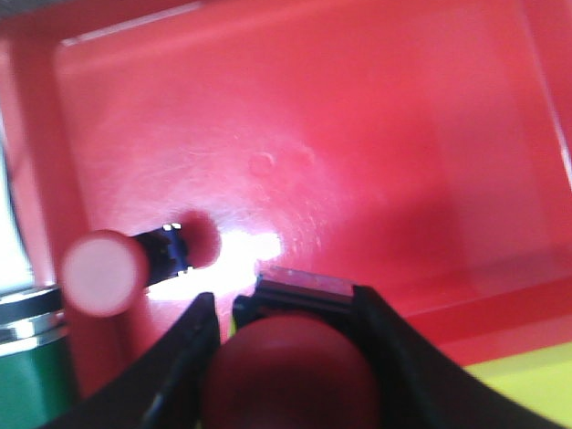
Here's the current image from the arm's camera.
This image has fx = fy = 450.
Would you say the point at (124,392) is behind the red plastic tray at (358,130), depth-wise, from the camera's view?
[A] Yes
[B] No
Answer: B
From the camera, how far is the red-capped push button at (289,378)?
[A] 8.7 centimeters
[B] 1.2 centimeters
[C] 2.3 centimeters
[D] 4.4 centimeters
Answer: A
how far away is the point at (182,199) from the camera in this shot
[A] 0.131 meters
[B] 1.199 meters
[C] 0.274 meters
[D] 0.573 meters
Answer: C
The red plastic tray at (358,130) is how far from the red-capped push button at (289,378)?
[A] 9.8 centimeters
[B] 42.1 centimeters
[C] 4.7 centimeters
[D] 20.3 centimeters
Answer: D
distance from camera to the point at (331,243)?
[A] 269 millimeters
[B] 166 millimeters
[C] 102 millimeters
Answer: A
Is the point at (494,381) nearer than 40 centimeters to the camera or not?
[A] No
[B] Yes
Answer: B
